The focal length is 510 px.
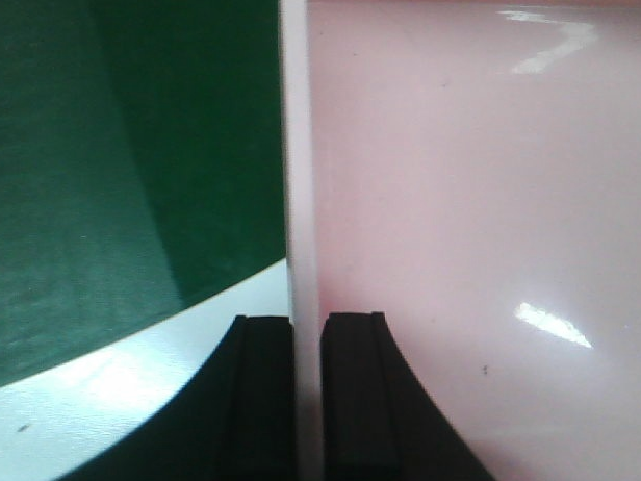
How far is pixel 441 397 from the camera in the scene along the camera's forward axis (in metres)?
0.206

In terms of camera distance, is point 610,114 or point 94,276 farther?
point 94,276

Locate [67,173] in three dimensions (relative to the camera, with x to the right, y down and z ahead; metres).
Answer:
(-0.146, -0.039, 0.295)

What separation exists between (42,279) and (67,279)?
13 mm

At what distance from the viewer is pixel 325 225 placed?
8.14 inches

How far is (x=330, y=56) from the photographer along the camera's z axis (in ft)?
0.719

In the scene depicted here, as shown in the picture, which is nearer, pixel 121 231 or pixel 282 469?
pixel 282 469

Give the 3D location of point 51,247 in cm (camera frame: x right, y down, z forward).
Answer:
(-15.0, 0.4, 28.8)

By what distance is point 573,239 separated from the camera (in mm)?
223

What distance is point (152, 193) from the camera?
0.301 metres

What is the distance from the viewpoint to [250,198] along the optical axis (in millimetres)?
308

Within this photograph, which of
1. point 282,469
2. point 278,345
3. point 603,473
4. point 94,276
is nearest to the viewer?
point 282,469

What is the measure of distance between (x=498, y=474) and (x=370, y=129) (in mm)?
141

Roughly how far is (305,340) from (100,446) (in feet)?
0.732

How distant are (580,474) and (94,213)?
267 millimetres

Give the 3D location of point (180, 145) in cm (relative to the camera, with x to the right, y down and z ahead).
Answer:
(-8.4, -5.7, 30.7)

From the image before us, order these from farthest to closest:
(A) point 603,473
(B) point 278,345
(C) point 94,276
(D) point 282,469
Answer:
1. (C) point 94,276
2. (A) point 603,473
3. (B) point 278,345
4. (D) point 282,469

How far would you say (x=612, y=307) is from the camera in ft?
0.721

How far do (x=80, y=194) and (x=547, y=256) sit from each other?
247 millimetres

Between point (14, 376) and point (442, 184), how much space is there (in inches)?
9.43

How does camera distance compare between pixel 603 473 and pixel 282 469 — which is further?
pixel 603 473

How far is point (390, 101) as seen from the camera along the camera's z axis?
223 millimetres

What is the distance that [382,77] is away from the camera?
0.734 ft
